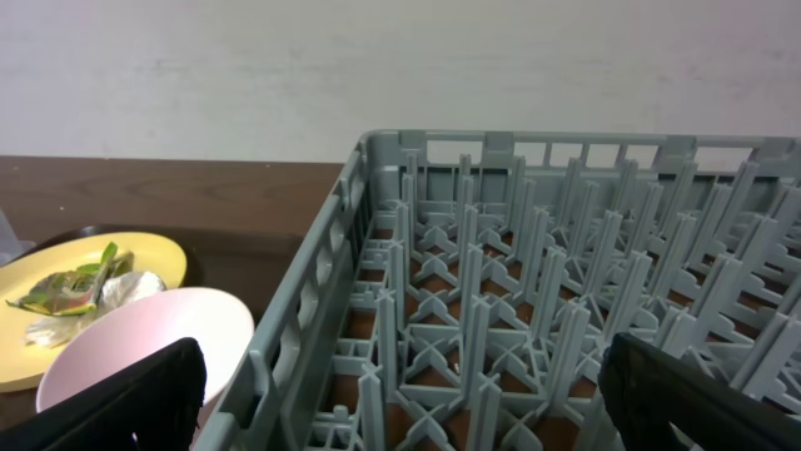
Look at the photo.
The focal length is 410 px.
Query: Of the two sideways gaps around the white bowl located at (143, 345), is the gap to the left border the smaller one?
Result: yes
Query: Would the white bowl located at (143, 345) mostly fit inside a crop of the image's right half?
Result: no
